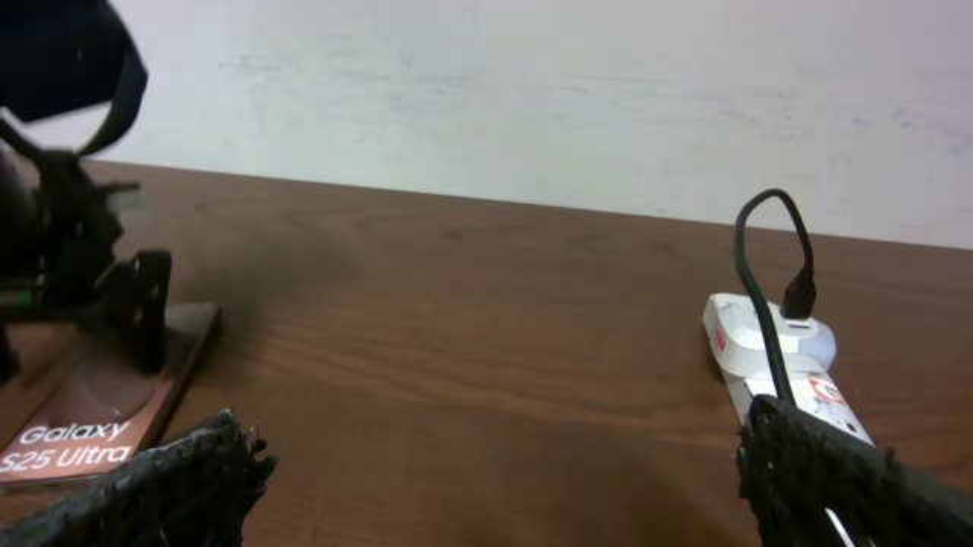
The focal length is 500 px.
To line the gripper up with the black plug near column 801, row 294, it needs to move 212 millimeters right.
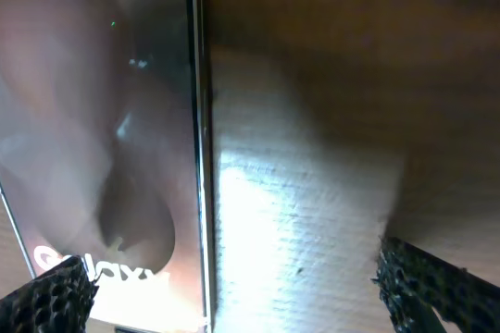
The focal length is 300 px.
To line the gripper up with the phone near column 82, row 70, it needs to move 41 millimeters left.
